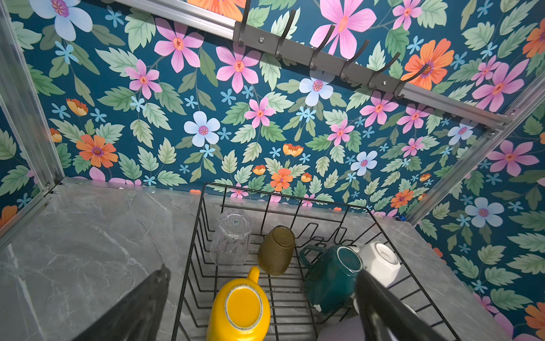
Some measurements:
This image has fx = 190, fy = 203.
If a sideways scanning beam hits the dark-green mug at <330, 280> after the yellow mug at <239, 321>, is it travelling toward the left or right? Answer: right
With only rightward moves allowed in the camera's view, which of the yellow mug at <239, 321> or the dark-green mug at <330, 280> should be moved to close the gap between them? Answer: the yellow mug
